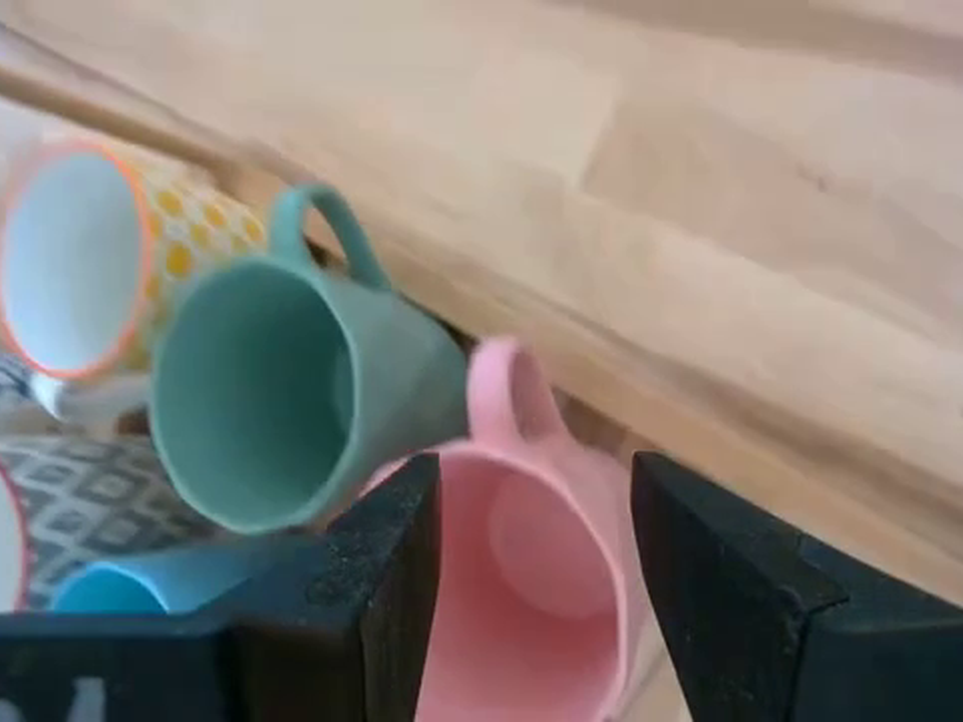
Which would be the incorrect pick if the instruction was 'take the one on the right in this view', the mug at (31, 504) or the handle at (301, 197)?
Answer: the mug
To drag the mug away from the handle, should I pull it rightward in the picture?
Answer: no
